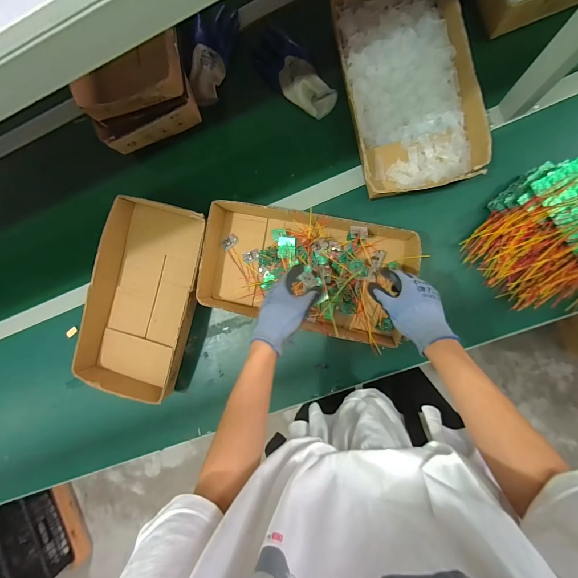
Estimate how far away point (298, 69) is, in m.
0.69
